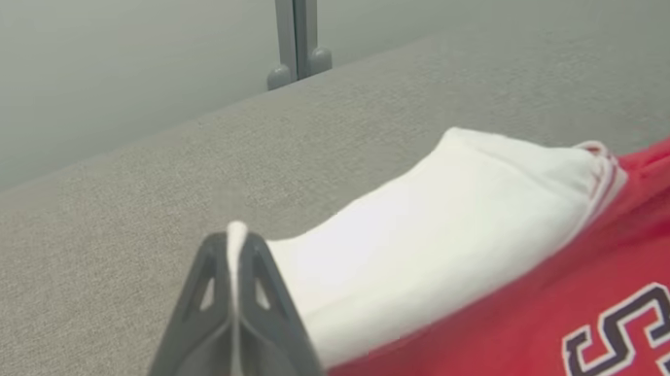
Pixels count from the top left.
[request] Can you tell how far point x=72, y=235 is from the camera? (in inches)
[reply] Roughly 11.4 inches
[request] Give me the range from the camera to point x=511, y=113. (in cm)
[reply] Roughly 36.1 centimetres
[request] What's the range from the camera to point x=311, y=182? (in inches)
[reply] Roughly 12.2 inches
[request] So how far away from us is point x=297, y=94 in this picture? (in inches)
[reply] Roughly 16.4 inches
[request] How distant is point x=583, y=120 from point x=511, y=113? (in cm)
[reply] Roughly 4.4 centimetres
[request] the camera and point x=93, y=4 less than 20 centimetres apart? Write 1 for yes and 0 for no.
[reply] 0
